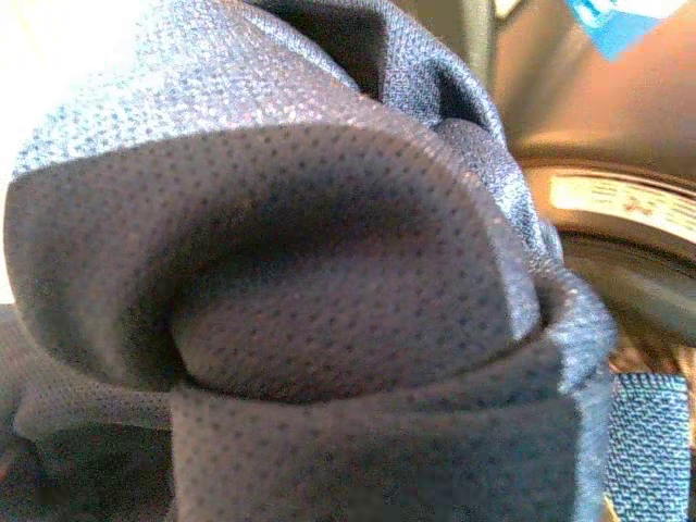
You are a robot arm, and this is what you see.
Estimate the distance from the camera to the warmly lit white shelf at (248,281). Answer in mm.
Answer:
I don't see the warmly lit white shelf anywhere in the frame.
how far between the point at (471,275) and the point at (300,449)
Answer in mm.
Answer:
36 mm
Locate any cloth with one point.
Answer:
(325,272)
